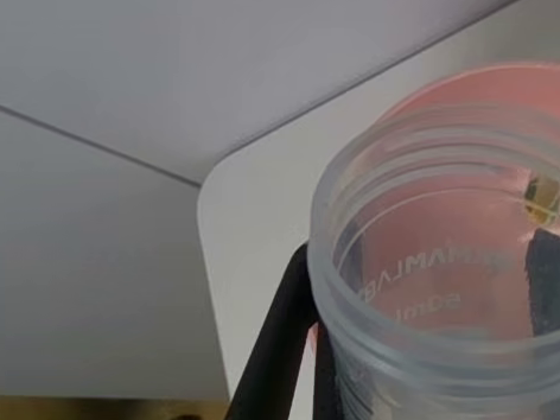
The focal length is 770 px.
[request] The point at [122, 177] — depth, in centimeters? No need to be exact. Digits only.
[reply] 43
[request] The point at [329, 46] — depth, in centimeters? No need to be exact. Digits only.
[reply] 37
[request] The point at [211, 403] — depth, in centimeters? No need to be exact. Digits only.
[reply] 131
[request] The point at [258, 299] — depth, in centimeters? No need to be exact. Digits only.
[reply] 40
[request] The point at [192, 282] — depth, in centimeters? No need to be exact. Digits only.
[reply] 61
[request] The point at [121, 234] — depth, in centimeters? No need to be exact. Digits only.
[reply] 50
